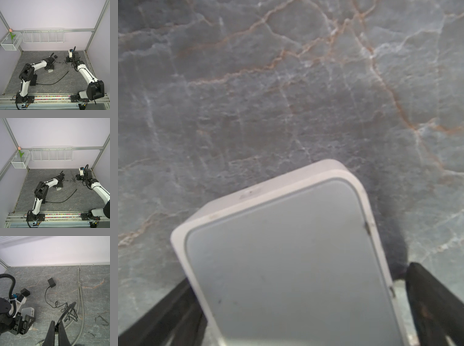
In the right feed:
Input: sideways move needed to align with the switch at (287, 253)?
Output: left: 0.5 cm
